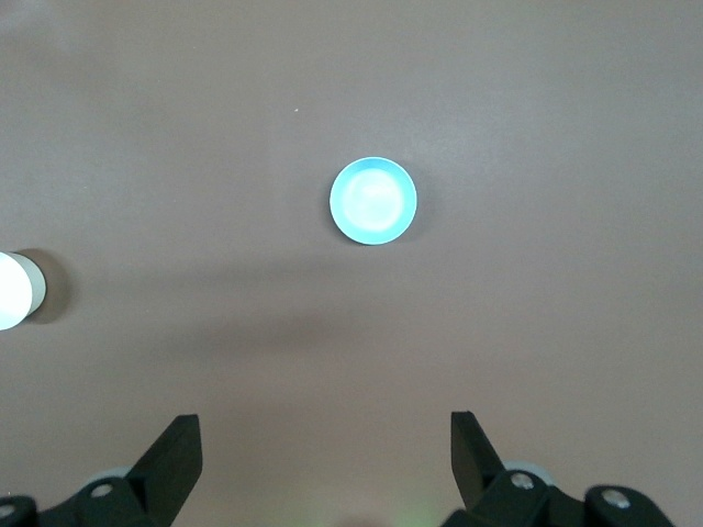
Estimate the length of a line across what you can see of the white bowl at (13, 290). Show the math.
True size ~ 9.3 cm
Edge pixels: (23, 256), (23, 320)
Size in pixels = 320 - 256 = 64 px
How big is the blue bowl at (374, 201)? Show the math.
True size ~ 12.5 cm
Edge pixels: (373, 157), (373, 245)
Size in pixels = 245 - 157 = 88 px
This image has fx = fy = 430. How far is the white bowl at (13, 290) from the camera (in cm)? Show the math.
Distance from the camera = focal length * true size / size in pixels = 430 * 9.3 / 64 = 62.5 cm
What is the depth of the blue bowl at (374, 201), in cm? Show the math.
Distance from the camera = focal length * true size / size in pixels = 430 * 12.5 / 88 = 61.1 cm
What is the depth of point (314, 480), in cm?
70.9
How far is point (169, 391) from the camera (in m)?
0.69
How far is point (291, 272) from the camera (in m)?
0.66
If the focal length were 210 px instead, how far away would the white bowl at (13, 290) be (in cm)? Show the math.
Distance from the camera = focal length * true size / size in pixels = 210 * 9.3 / 64 = 30.5 cm
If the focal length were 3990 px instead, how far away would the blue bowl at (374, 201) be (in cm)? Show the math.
Distance from the camera = focal length * true size / size in pixels = 3990 * 12.5 / 88 = 566.8 cm
